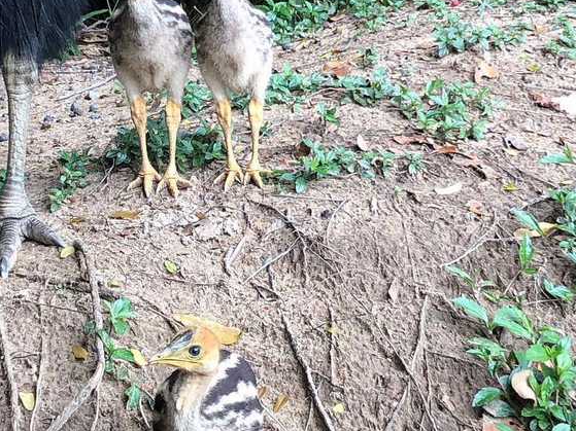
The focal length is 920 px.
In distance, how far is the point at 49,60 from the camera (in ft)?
12.0

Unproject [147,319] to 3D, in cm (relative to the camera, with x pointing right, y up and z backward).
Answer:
(-46, -34, -303)

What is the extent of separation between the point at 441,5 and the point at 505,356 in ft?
9.49

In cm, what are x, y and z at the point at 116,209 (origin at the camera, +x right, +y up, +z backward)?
(-67, 2, -357)

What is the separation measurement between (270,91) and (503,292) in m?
1.66

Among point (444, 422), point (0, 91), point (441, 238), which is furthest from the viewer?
point (0, 91)

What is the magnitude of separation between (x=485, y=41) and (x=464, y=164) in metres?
1.19

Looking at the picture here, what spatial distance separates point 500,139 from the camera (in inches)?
152

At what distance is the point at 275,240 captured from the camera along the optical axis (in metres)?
3.39

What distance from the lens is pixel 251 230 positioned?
3431mm

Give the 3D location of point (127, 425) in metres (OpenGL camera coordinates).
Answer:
(-0.47, -0.61, -2.74)

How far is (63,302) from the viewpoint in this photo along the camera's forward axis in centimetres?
308

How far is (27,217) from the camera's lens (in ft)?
11.3

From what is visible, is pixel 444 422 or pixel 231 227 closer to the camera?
pixel 444 422

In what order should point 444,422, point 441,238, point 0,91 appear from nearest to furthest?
1. point 444,422
2. point 441,238
3. point 0,91

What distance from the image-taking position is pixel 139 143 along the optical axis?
3.77 metres

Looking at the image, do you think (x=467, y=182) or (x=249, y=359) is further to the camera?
(x=467, y=182)

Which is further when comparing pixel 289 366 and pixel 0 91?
pixel 0 91

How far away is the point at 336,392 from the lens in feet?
9.63

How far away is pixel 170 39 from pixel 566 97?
183 cm

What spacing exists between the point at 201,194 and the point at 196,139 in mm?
414

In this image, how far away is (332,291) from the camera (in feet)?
10.5

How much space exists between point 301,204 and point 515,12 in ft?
7.39
